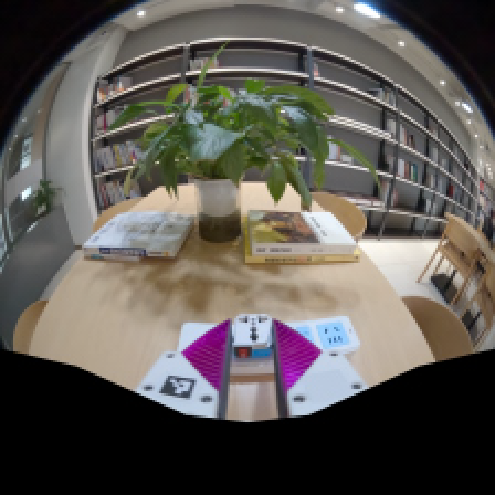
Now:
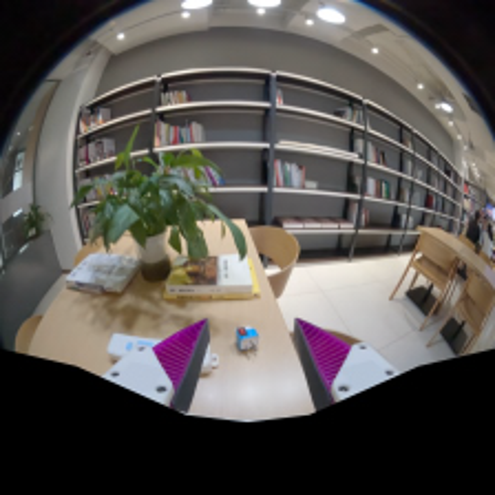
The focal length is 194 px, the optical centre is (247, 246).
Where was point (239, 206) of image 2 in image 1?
hidden
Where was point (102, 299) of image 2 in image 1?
[143, 269]
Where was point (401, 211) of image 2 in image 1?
[426, 195]
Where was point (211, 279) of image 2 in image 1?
[309, 236]
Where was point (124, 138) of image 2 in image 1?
[148, 104]
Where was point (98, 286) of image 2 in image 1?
[136, 250]
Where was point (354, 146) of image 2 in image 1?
[386, 126]
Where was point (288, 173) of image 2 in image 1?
hidden
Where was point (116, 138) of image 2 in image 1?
[138, 104]
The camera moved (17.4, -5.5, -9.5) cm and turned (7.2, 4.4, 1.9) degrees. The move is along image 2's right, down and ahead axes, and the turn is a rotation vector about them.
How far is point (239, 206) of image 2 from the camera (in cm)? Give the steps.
Match in image 1: hidden, so can't triangulate
Depth ~ 205.6 cm
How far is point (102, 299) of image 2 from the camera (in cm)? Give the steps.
Match in image 1: (143, 269)
Lens distortion: too large to triangulate
Depth ~ 39.4 cm
